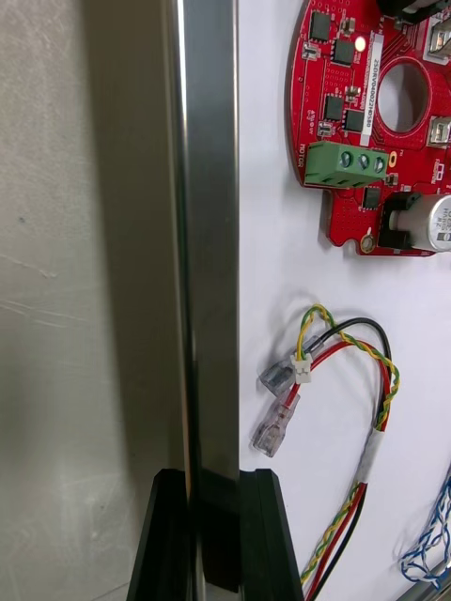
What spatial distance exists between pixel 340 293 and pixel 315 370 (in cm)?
2.9

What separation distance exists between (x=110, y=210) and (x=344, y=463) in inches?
5.47

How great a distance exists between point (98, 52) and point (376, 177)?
0.075 metres

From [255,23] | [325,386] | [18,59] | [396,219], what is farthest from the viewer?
[325,386]

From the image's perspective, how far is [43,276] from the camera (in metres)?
0.079

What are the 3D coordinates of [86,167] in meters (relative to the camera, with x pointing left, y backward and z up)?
(0.028, -0.078, 0.028)

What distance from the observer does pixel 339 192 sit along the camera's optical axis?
112 mm

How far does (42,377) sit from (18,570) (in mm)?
53

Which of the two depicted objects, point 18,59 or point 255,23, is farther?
point 255,23

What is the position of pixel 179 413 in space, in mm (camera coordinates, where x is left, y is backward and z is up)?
(11, -107, -33)

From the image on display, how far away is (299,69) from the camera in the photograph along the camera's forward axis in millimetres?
98

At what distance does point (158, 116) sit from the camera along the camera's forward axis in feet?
0.274

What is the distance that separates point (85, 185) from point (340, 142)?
0.075 meters

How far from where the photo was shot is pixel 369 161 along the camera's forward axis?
3.94 inches

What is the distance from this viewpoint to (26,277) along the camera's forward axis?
78 mm

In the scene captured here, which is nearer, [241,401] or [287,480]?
[241,401]

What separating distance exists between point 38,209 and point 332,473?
0.146 m

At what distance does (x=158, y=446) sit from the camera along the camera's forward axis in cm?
10.6

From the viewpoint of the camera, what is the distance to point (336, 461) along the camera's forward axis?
0.153 metres

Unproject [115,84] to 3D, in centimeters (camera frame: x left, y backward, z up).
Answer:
(2.1, -7.7, 4.5)

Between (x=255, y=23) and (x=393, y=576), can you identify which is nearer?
(x=255, y=23)

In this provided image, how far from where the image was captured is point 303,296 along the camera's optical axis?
120 millimetres

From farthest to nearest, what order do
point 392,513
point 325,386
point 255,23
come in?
point 392,513
point 325,386
point 255,23
